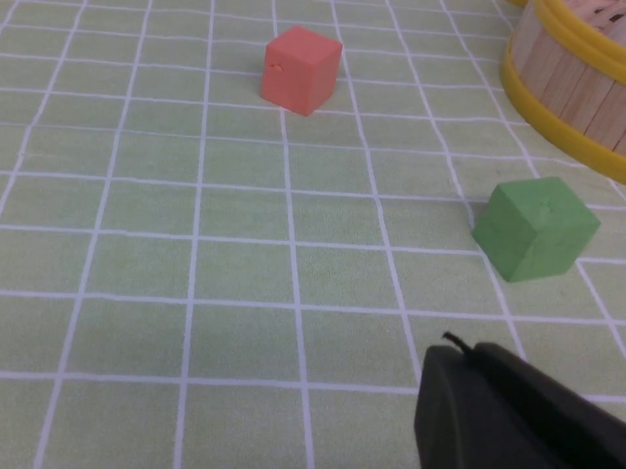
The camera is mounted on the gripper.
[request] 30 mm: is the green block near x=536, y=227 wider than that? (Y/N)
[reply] Y.
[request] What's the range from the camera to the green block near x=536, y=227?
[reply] About 10.3 in.
